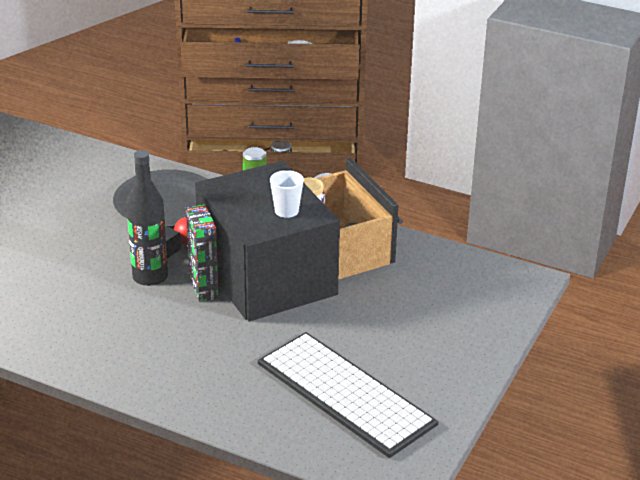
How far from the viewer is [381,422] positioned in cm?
245.8

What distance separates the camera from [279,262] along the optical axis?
267.6 cm

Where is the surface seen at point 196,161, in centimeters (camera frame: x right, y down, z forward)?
(-42.7, -27.2, 462.2)

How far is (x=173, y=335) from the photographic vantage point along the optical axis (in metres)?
2.68

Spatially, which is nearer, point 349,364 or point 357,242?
point 349,364

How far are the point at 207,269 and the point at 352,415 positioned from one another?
473 mm

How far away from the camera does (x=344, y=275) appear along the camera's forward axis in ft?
9.25

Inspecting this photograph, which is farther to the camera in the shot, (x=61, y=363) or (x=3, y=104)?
(x=3, y=104)

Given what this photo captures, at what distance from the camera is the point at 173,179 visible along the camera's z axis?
314.6cm

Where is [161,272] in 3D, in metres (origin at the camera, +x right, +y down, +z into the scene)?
(-0.334, 0.068, 2.813)

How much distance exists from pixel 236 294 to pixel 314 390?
316 mm

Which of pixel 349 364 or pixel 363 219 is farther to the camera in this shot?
pixel 363 219

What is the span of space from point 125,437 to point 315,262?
45.64 inches

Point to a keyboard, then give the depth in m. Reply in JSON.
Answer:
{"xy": [348, 394], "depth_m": 2.517}

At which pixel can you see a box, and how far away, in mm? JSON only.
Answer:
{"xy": [202, 252], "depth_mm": 2706}

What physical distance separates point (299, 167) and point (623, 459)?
1.61 meters

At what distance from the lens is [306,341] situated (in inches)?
104.29

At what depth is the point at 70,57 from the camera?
5.48 meters

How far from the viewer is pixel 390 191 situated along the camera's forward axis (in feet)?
15.33
